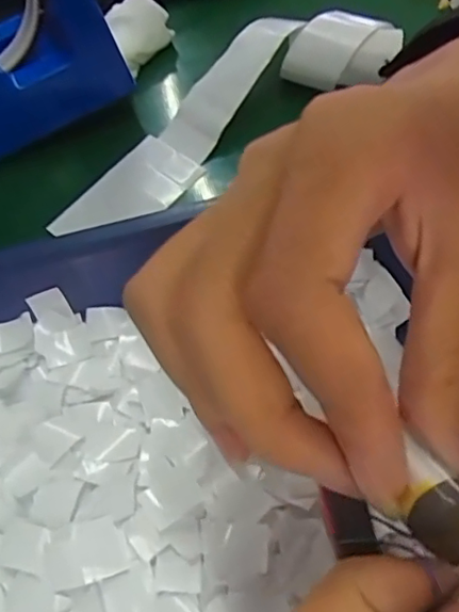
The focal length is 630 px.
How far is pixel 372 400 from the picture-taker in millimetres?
123

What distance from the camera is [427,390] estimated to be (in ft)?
0.48

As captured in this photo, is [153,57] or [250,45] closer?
[250,45]

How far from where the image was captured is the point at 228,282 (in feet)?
0.46

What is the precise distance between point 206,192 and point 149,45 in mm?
105

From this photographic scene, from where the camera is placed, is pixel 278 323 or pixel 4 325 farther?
pixel 4 325

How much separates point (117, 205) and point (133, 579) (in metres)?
0.18

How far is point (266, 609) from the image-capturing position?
202 millimetres

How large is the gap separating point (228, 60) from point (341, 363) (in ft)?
0.81

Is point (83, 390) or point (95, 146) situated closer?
point (83, 390)

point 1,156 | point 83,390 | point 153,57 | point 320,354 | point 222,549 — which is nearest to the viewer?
point 320,354

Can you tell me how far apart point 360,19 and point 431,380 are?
0.24 meters

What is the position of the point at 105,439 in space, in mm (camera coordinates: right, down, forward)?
(-48, 51, 241)

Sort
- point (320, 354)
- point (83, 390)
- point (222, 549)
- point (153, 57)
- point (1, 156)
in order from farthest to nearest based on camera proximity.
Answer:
point (153, 57), point (1, 156), point (83, 390), point (222, 549), point (320, 354)

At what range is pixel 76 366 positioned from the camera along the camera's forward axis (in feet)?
0.86

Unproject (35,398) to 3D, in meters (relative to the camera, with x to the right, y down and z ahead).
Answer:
(-0.079, 0.037, 0.254)

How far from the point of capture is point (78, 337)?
26.5 cm

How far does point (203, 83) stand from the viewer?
327 millimetres

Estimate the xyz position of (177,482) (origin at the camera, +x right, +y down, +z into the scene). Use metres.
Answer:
(-0.019, 0.062, 0.223)

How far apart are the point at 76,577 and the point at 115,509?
25mm

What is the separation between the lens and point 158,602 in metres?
0.20

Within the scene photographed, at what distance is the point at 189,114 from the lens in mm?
325

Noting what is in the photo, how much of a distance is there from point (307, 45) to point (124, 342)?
0.18 metres
